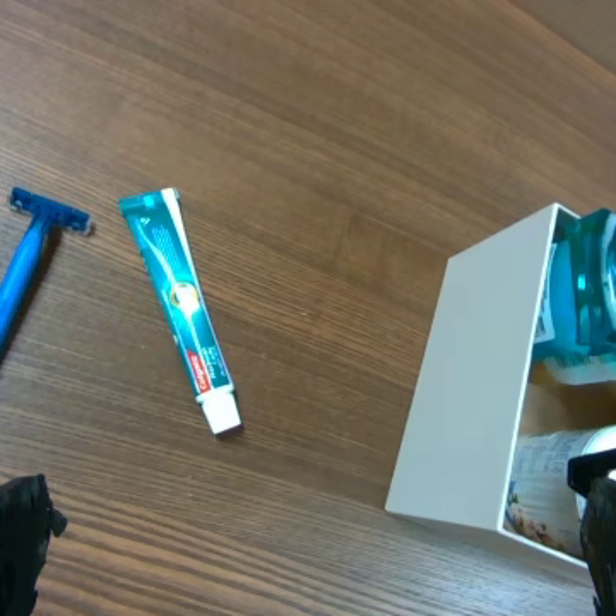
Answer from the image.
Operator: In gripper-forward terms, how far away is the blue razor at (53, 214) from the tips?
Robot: 21.4cm.
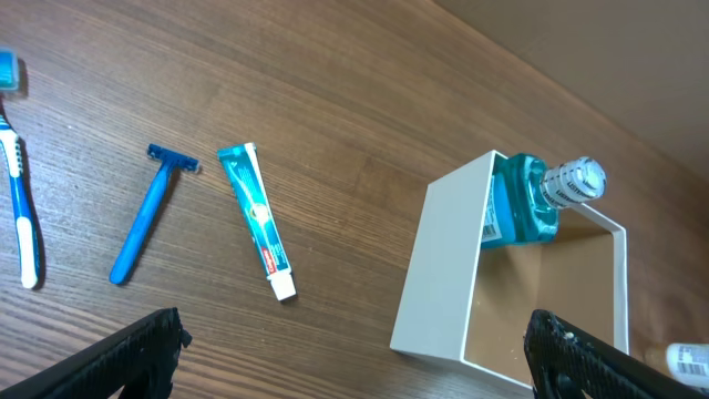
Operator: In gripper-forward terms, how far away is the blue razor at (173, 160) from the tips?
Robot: 21.0cm.
